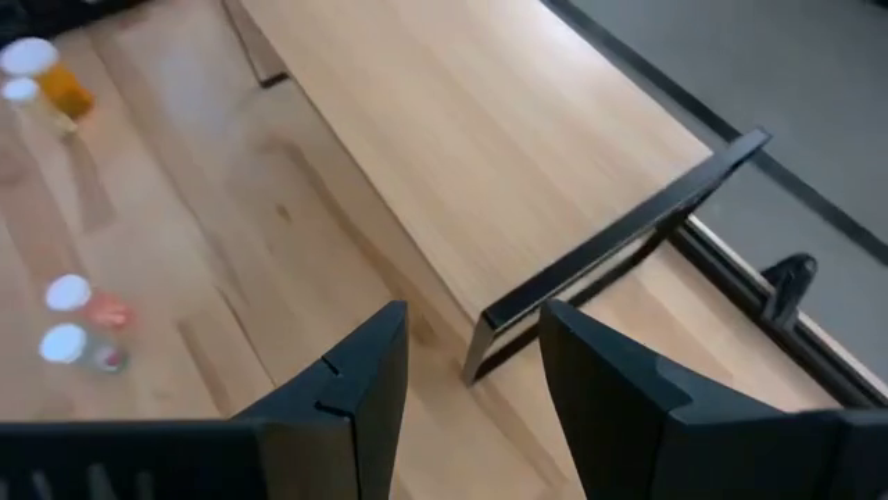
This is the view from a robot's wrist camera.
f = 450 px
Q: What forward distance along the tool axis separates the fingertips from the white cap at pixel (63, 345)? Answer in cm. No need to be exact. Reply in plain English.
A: Moving straight along its axis, the tool tip reaches the level of the white cap at pixel (63, 345) after 17 cm.
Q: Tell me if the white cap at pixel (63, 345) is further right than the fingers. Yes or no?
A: no
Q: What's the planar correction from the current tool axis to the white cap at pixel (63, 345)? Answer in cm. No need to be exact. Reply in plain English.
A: The alignment correction needed for the white cap at pixel (63, 345) in the tool frame is 27 cm to the left and 12 cm down.
